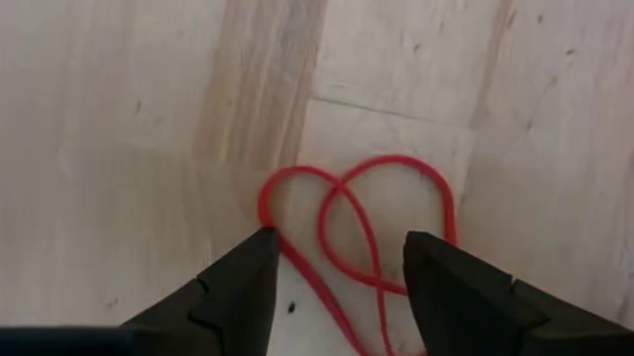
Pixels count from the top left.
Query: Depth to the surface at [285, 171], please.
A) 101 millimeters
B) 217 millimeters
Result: A
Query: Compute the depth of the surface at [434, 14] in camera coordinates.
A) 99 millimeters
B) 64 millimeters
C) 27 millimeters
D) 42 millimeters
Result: A
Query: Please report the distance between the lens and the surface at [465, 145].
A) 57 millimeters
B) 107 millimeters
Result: B
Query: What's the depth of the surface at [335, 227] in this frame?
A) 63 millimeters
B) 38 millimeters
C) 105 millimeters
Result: C
